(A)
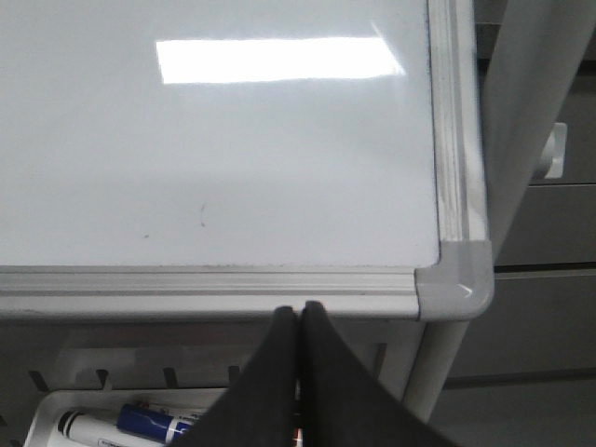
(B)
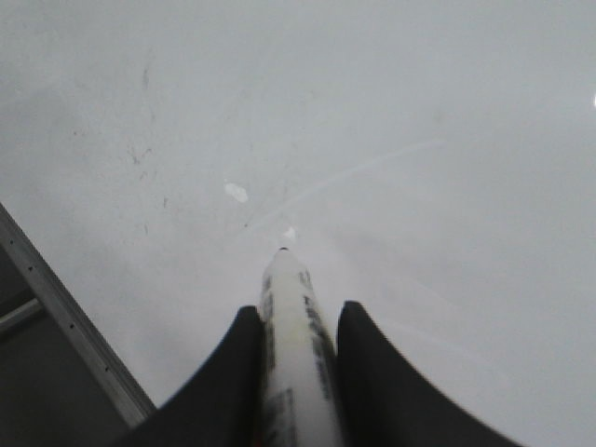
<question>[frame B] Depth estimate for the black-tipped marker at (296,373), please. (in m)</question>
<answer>0.086 m</answer>
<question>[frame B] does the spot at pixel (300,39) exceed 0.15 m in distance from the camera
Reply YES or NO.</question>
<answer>YES</answer>
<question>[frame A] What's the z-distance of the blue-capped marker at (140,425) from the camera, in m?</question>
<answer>0.292 m</answer>
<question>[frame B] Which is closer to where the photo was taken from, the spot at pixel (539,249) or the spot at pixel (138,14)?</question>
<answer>The spot at pixel (539,249)</answer>
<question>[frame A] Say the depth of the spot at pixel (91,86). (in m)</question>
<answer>0.203 m</answer>
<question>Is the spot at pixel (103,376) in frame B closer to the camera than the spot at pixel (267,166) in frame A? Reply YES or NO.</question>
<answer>NO</answer>
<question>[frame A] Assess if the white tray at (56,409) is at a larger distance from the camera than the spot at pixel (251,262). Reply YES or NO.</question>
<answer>YES</answer>
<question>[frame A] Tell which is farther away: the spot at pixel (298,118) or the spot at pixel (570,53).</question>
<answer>The spot at pixel (298,118)</answer>
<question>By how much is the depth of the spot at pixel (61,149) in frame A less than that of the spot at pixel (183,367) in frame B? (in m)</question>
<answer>0.051 m</answer>
